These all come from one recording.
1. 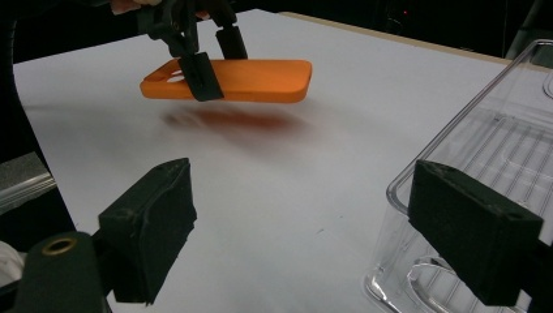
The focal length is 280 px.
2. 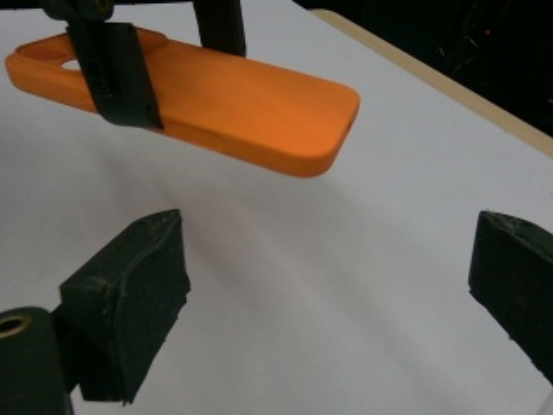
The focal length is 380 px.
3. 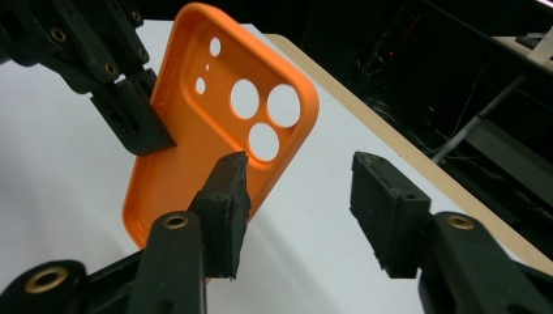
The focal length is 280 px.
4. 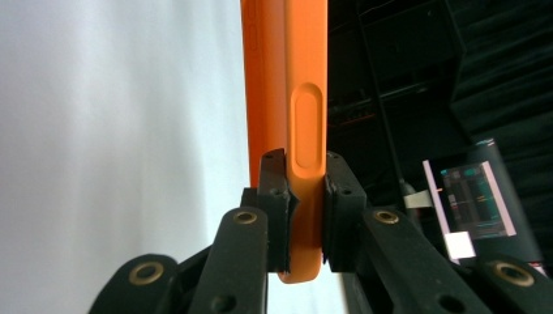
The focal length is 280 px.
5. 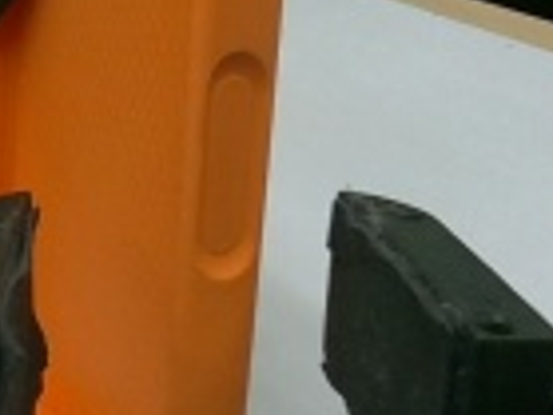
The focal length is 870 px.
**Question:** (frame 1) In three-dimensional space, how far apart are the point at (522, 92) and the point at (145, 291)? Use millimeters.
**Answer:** 352

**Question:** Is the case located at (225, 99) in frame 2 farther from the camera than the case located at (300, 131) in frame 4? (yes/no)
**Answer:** Yes

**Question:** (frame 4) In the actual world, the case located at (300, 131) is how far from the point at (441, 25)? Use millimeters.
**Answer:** 1735

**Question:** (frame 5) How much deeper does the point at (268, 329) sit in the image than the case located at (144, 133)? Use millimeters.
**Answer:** 145

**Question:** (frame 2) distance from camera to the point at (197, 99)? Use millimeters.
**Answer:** 157

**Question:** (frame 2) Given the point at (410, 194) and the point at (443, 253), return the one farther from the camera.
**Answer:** point at (410, 194)

